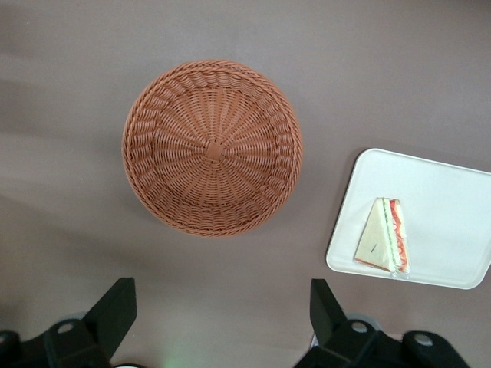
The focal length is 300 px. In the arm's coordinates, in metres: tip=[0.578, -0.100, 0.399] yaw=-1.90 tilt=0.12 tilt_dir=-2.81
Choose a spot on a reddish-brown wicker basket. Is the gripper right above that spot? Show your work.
Reddish-brown wicker basket: pixel (213, 147)
Going straight down, the gripper lands at: (222, 161)
Offset right in the image ≈ -0.015 m
Offset up in the image ≈ 0.026 m
Image right, in the arm's axes = (cos(yaw), sin(yaw)) = (cos(-1.90), sin(-1.90)) = (-0.323, -0.946)
Image up, in the arm's axes = (-sin(yaw), cos(yaw)) = (0.946, -0.323)
Move = offset right * image right + offset up * image up = -0.015 * (-0.323, -0.946) + 0.026 * (0.946, -0.323) = (0.029, 0.006) m
Goal = tip + move = (0.578, -0.100) + (0.029, 0.006) = (0.607, -0.094) m
Length of the move = sqrt(0.029^2 + 0.006^2) = 0.030 m
Lined up (within 0.02 m)? 0.030 >= 0.02, so no
